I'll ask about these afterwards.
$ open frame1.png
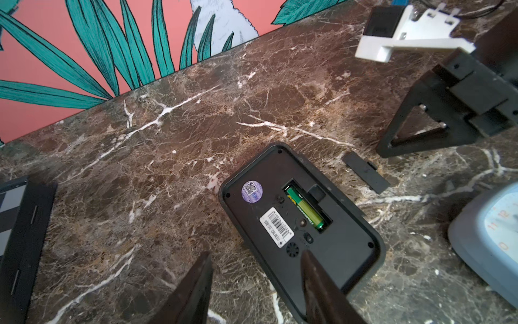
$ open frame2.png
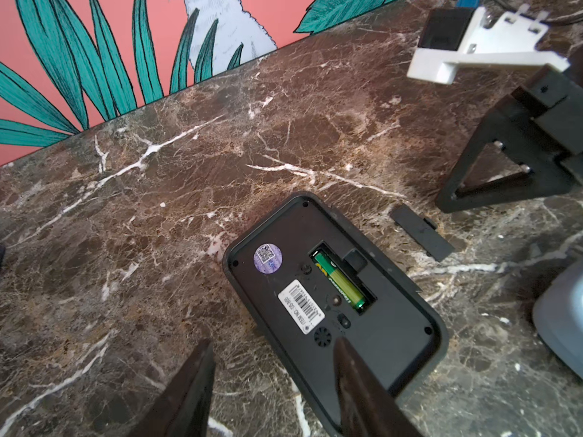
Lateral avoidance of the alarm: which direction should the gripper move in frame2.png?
Left
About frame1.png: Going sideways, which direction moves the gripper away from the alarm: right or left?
Left
